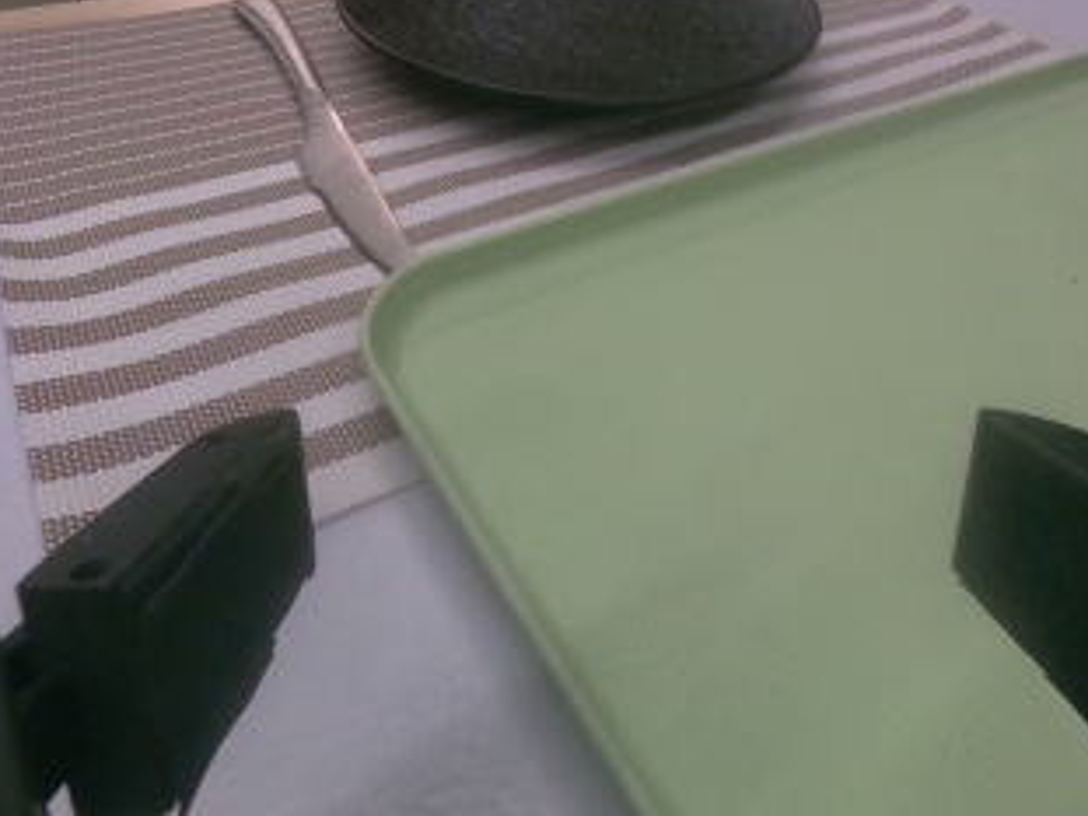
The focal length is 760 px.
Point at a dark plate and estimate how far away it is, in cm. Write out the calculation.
Pixel: (578, 40)
Endpoints: (365, 42), (816, 42)
Apparent span = 816 - 365 = 451 px
True span: about 17.7 cm
Depth = focal length * true span / apparent span = 760 * 17.7 / 451 = 29.8 cm
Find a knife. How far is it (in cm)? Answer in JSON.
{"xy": [334, 173], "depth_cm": 25.9}
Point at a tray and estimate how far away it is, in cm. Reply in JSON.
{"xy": [687, 372], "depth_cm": 20.4}
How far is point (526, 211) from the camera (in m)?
0.252
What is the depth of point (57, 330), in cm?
20.3
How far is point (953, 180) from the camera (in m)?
0.278
